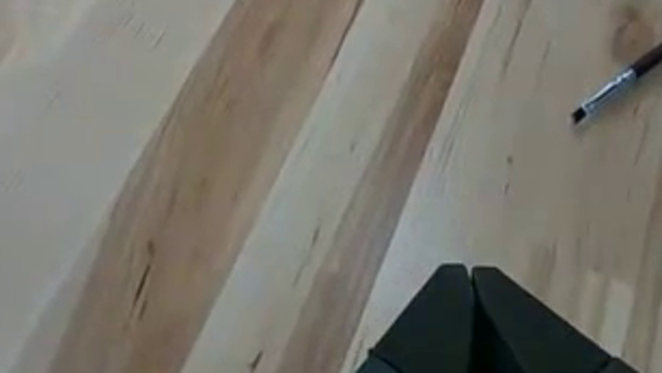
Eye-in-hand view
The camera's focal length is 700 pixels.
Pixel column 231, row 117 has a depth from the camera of 0.246m.
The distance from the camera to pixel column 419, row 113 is 0.255m.
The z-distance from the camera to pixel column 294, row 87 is 0.254m.
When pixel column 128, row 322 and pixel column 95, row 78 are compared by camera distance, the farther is pixel column 95, row 78.
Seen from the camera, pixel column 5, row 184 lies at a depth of 0.228m.
